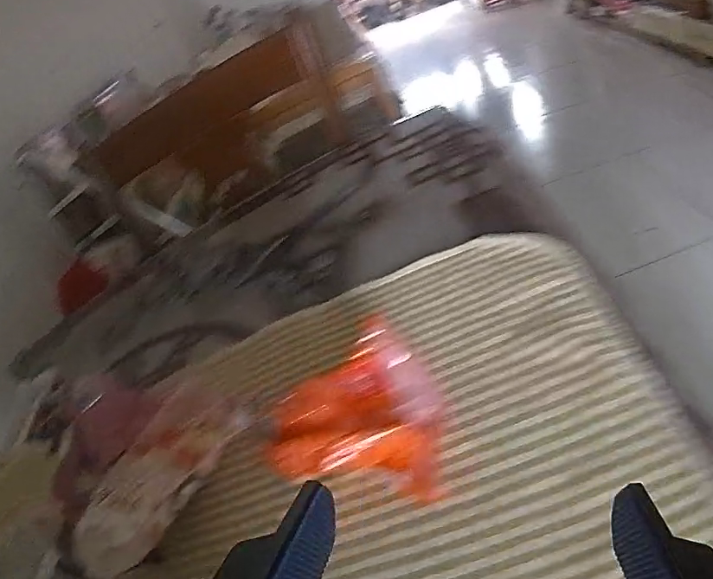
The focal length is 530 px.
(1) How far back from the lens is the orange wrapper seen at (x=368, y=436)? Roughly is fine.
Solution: 11 inches
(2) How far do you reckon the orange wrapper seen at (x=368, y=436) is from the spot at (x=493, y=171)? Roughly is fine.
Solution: 13 inches
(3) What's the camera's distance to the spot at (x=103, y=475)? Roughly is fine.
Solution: 15 inches
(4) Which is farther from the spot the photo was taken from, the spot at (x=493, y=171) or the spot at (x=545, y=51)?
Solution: the spot at (x=545, y=51)
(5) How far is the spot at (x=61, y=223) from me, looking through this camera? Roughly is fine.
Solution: 45 inches
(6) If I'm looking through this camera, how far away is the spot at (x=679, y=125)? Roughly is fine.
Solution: 69 inches
